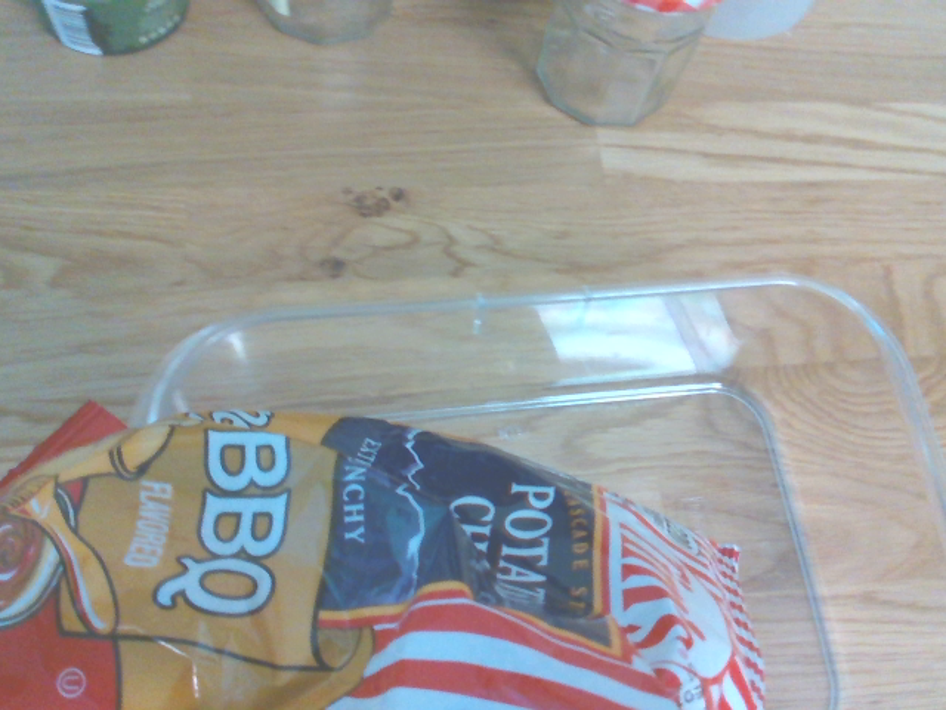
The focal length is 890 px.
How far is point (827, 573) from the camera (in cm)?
38.5
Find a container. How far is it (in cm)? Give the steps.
Location: (615, 55)
Edges: (540, 60), (685, 65)
Size in pixels = √((685 - 540)² + (65 - 60)²) = 145 px
Real size ≈ 7.2 cm
Distance = focal length · real size / size in pixels = 890 · 7.2 / 145 = 44.2 cm
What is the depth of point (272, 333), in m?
0.40
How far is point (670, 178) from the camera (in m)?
0.46
